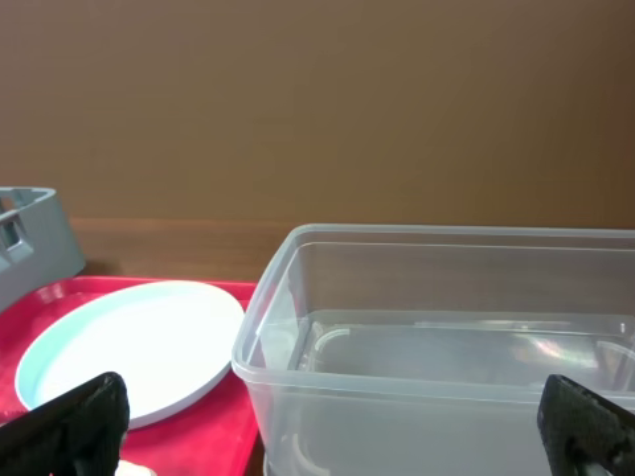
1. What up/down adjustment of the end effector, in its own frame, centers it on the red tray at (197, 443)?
It's 7 inches down in the gripper's frame.
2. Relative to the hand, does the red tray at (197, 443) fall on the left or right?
From what I can see, left.
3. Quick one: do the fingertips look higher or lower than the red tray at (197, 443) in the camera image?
The fingertips are higher in the camera image.
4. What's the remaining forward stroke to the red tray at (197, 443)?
Roughly 5 inches ahead of the tips.
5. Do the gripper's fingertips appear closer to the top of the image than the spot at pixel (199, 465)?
Yes.
